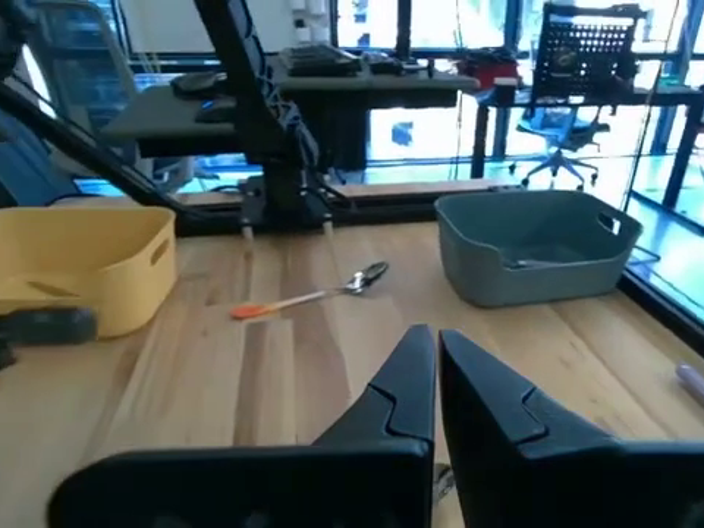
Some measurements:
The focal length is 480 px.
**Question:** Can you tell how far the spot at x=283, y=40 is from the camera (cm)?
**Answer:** Approximately 291.5 cm

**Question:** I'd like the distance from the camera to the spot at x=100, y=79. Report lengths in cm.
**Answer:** Approximately 283.7 cm

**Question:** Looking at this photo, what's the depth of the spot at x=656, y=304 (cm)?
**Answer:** Approximately 45.6 cm

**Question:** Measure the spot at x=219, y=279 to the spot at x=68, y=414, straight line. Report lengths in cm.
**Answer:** Approximately 21.2 cm

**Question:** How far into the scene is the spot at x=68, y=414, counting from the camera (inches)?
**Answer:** Approximately 14.8 in

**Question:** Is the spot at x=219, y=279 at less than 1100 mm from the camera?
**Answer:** Yes

